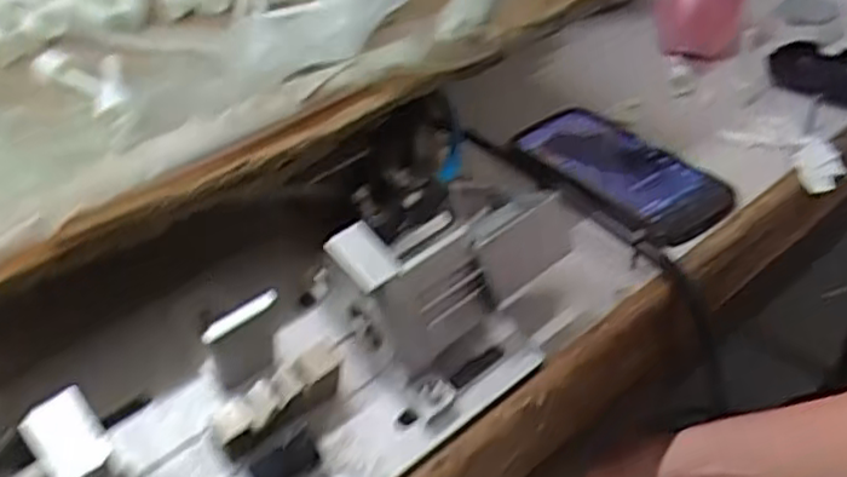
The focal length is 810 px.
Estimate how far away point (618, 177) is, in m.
0.601
